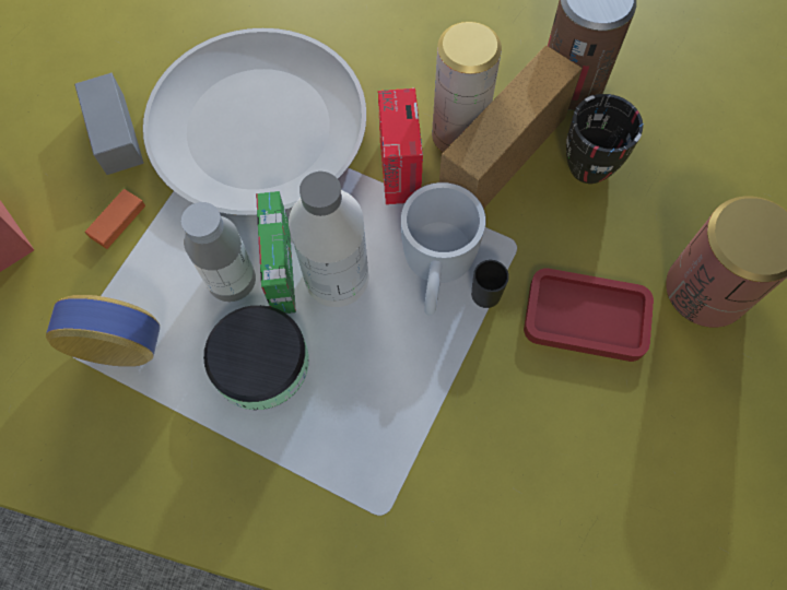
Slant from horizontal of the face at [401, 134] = 0°
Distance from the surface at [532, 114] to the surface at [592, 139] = 3.7 in
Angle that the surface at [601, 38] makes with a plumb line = 0°
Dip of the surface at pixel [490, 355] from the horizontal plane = 0°
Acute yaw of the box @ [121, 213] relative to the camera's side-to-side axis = 56°
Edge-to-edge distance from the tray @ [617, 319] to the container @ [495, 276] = 0.9 in
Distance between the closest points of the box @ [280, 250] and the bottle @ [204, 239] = 0.5 in
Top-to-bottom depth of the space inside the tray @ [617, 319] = 0.3 in
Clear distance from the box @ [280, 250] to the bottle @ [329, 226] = 0.4 in
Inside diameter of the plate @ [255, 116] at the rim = 8.1 in
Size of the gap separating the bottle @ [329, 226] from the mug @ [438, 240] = 1.3 in
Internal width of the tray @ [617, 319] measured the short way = 2.1 in
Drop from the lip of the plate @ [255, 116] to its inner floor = 0.7 in
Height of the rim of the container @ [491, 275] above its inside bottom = 1.5 in
